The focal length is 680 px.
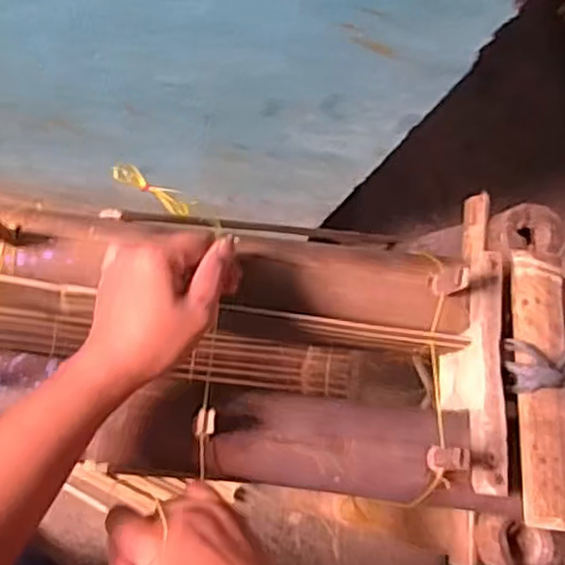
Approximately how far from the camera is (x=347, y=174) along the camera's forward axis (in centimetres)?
102.1

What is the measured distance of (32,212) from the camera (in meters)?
0.57

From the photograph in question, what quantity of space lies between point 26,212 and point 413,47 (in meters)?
0.41

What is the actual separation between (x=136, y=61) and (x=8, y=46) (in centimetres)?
17.6

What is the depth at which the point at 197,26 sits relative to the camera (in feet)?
2.32

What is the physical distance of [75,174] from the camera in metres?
1.27

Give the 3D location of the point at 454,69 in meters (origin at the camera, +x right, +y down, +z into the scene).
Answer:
(0.169, -0.220, 0.714)

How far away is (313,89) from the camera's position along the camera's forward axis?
0.81m

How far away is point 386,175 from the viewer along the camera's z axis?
1.95m

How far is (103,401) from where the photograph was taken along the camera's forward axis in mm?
434

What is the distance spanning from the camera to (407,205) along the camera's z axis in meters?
1.99

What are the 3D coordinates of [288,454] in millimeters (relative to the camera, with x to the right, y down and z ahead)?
(0, 132, 557)

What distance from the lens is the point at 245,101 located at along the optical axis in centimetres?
84.0

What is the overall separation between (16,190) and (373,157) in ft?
2.60

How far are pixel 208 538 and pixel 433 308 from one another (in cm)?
26.0

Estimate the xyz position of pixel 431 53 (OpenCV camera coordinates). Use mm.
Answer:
(142, -229, 688)
